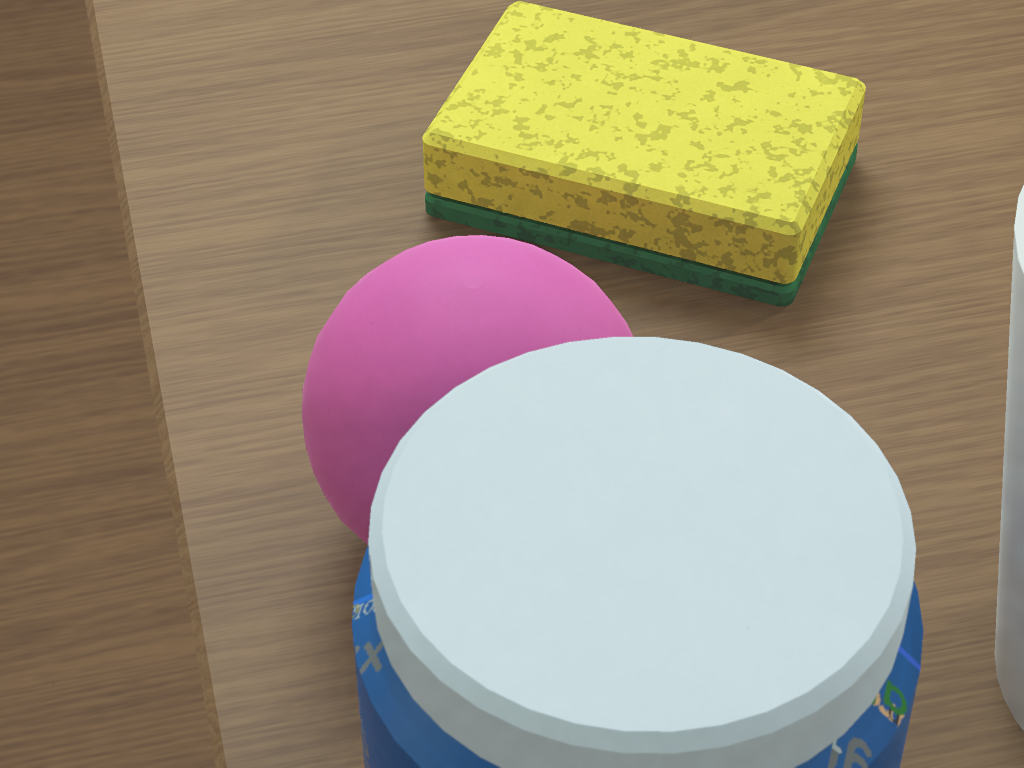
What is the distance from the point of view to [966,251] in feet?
1.657

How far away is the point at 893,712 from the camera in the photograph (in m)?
0.308

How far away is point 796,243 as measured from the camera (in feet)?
1.569

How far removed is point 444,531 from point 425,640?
1.9 cm

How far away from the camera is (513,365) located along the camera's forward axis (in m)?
0.329

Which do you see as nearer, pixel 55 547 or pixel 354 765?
pixel 354 765

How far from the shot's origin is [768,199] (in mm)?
481

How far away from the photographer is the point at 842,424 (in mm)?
321

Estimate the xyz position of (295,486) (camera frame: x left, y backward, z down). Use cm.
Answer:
(4.5, -45.6, 2.1)

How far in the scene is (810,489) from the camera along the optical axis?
12.28 inches

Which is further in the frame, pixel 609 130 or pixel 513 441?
pixel 609 130

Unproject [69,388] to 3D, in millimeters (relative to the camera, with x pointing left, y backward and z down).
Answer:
(289, -1439, 3)

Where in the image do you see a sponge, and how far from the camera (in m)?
[645, 151], 0.493 m

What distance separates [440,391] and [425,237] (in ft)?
0.403

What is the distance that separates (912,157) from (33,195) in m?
1.136

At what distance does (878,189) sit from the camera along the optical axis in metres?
0.520

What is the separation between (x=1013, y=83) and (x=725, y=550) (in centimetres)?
28.0

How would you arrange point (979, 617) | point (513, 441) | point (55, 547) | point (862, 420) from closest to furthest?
point (513, 441) < point (979, 617) < point (862, 420) < point (55, 547)
